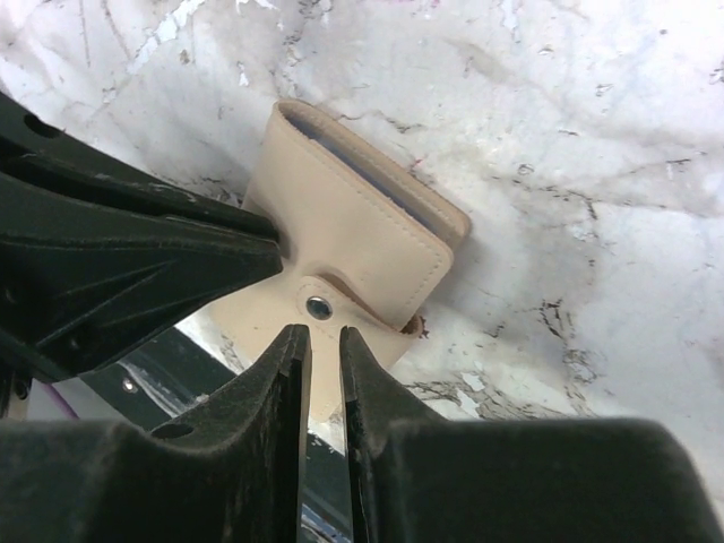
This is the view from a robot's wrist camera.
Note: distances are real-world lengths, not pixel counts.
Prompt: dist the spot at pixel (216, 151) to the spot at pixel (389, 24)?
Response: about 9.1 centimetres

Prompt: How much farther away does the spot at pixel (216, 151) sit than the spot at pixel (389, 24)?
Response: about 5.7 centimetres

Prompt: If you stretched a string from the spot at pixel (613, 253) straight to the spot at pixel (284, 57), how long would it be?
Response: about 12.0 centimetres

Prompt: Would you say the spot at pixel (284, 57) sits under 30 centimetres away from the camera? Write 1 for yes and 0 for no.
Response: 1

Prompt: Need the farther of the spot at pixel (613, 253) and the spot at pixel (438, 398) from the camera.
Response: the spot at pixel (438, 398)

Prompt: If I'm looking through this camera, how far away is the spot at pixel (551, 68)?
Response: about 12.6 centimetres

